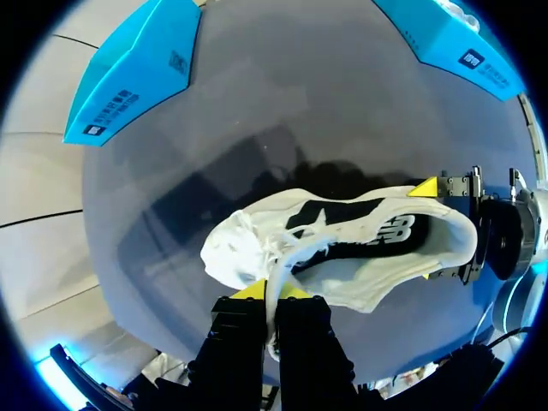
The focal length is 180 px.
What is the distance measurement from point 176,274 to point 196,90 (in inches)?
12.69

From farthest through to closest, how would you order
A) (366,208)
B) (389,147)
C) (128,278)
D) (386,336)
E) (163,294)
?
(128,278)
(163,294)
(386,336)
(389,147)
(366,208)

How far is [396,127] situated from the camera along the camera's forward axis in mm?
180

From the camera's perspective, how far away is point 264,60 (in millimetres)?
206

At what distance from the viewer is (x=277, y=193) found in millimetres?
210

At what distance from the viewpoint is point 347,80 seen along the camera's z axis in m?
0.186

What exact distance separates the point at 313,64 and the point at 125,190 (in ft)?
1.390

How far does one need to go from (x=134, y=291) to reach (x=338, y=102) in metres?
0.579

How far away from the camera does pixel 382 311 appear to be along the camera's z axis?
0.208 m

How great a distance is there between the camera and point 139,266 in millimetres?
309

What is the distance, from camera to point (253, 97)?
0.714 ft

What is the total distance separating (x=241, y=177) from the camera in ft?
0.765

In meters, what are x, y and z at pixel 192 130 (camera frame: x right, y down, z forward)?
(-0.124, -0.123, 0.243)

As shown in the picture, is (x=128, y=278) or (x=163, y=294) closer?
(x=163, y=294)

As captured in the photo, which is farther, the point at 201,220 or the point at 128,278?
the point at 128,278

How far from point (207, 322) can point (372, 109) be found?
1.441 feet

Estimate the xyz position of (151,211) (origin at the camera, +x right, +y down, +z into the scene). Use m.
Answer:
(-0.219, 0.004, 0.278)

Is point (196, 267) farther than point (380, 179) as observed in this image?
Yes

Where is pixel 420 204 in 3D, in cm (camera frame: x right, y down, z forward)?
(13.3, -0.5, 12.2)

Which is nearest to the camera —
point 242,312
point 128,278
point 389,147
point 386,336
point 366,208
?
point 242,312

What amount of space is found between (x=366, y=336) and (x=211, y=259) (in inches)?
10.79

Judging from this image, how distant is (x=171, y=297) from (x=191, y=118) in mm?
335

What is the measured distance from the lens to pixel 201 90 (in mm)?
233
